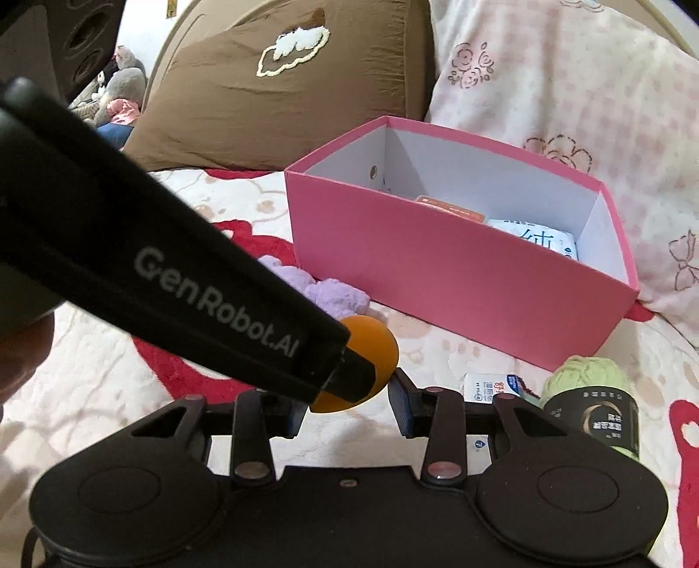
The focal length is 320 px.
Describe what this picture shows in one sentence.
A black gripper faces a bed with a pink open box, pillows, a green ball of yarn and small packets on a patterned cover, while another black device labelled GenRobot.AI reaches in from the left beside a rounded orange object.
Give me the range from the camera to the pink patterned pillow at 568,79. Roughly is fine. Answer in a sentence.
It's 25cm away.
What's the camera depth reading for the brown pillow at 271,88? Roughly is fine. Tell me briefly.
Estimated at 42cm.
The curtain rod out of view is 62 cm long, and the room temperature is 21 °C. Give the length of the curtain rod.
62 cm
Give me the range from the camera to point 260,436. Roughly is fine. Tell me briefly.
Estimated at 7cm.
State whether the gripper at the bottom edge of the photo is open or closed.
Open, with a gap between its fingers.
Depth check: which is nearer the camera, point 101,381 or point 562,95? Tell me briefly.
Going with point 101,381.
